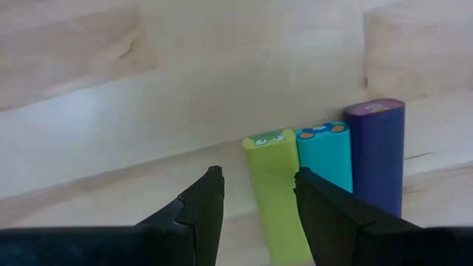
Prompt: Are my fingertips within 1.6 cm of the cyan block at [325, 154]?
A) No B) Yes
Response: A)

Prompt: The gripper should point straight at the yellow-green block at [275, 193]. How far must it move in each in-plane direction?
Response: Right 1 cm; down 1 cm

Prompt: What's the depth to the yellow-green block at [275, 193]?
A) 12 cm B) 6 cm
Response: A)

